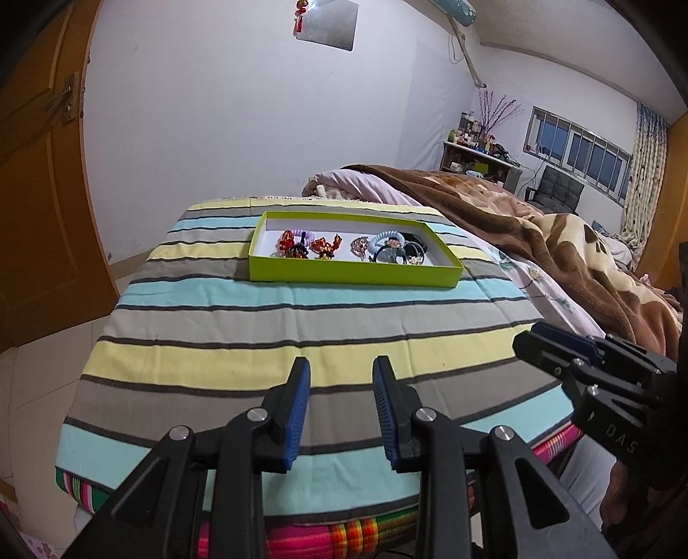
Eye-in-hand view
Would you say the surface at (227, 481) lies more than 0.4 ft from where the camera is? no
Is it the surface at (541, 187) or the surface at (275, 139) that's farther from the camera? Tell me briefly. The more distant is the surface at (541, 187).
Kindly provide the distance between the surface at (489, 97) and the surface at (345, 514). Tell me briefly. It comes to 10.3 ft.
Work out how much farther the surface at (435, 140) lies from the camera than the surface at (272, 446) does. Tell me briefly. The surface at (435, 140) is 6.4 ft farther back.
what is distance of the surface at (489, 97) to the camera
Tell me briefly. 6.0 ft from the camera.
